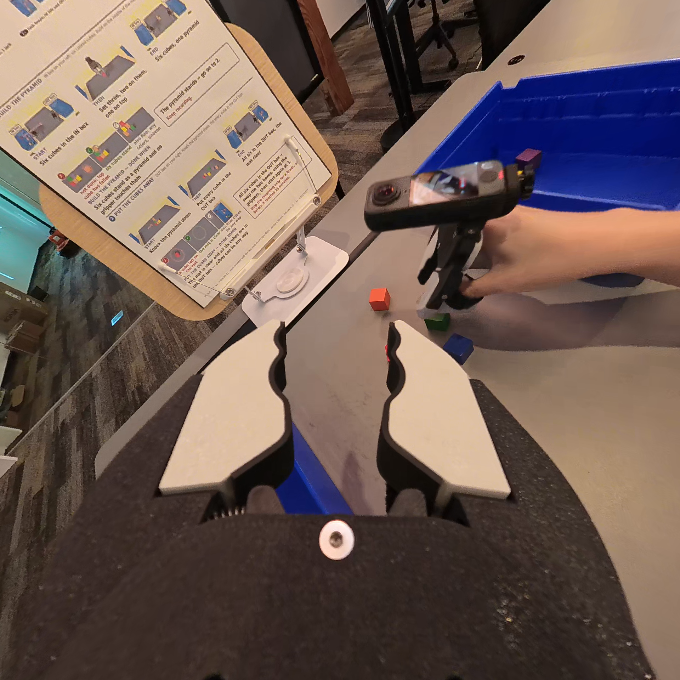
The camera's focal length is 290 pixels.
Does the camera see the surface at (372, 212) from a shorter distance than the surface at (601, 292)? -> yes
Does the camera see the surface at (191, 245) from a shorter distance than the surface at (537, 585)? -> no
Does the camera see the surface at (392, 646) from a shorter distance than the surface at (625, 374)? -> yes
Please tell me the depth of the surface at (80, 274) as seen from the camera. Answer in centimeters. Leave out the unit. -> 428.2
